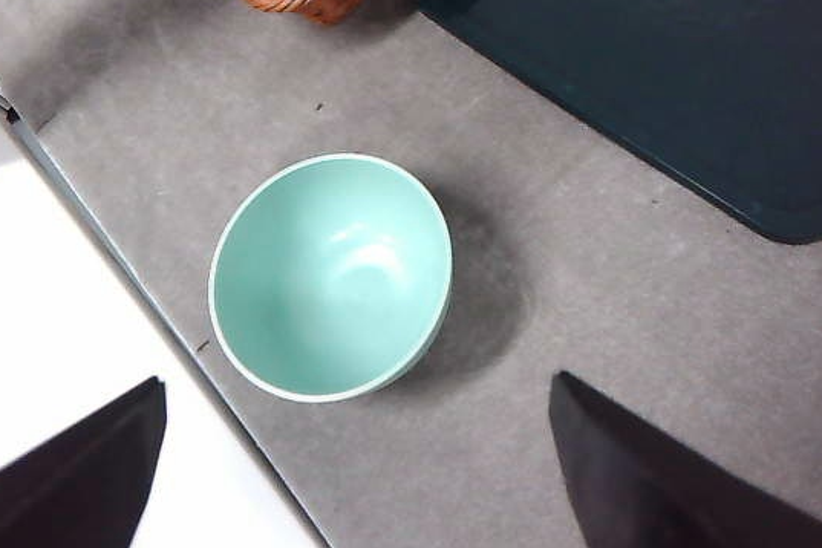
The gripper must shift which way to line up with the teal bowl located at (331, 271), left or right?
Left
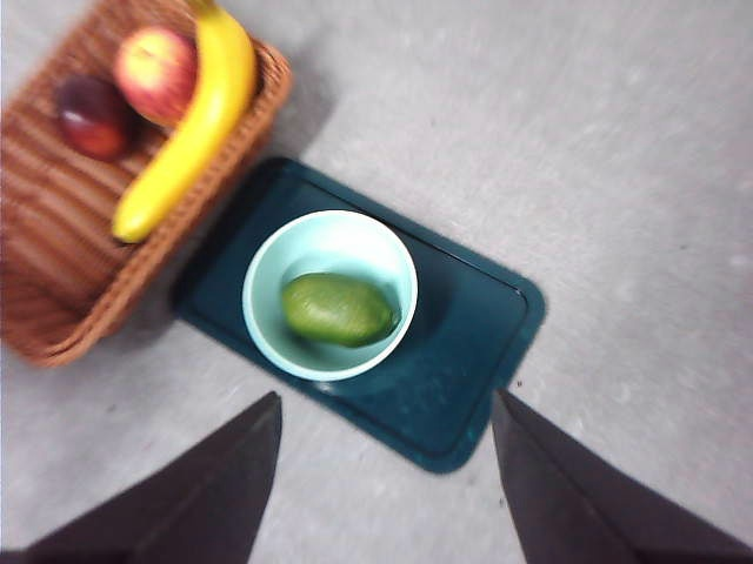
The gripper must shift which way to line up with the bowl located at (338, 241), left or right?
Left
